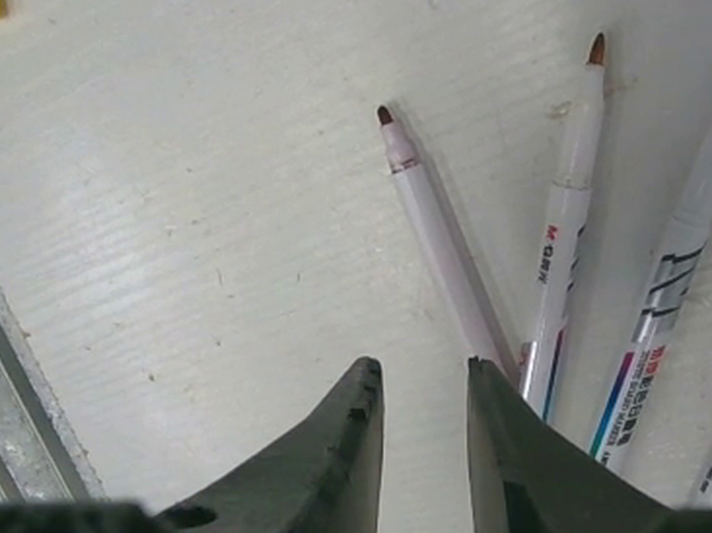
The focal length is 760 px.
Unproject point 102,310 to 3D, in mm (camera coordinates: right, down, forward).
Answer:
(-80, 14, 248)

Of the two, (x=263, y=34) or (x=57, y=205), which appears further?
(x=57, y=205)

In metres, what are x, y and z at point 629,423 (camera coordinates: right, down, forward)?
(0.072, 0.041, 0.192)

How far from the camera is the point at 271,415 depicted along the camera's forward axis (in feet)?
0.783

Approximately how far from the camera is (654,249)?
0.185 meters

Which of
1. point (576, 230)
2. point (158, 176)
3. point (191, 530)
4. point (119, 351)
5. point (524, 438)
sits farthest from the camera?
point (119, 351)

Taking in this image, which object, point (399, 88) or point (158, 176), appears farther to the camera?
point (158, 176)

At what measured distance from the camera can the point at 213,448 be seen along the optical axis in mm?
250

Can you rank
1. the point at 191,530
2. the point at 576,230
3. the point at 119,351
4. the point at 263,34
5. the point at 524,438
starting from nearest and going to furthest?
the point at 191,530 < the point at 524,438 < the point at 576,230 < the point at 263,34 < the point at 119,351

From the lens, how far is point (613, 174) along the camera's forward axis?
0.184 metres

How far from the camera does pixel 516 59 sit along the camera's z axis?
0.184m

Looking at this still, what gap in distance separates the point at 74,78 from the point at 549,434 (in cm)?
18.2

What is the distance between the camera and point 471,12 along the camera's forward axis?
18.5 cm

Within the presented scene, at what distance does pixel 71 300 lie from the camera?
251 millimetres

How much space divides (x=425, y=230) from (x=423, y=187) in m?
0.011

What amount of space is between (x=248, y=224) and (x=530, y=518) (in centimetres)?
16.2

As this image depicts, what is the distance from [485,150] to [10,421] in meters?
0.197

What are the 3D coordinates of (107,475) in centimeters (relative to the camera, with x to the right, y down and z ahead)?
(-8.5, 7.2, 26.9)

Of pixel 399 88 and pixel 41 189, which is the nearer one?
pixel 399 88

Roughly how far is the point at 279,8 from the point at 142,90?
4.8 centimetres

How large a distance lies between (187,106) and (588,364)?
13.2 cm

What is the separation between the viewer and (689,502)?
20.1 cm

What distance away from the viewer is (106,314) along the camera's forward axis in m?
0.248
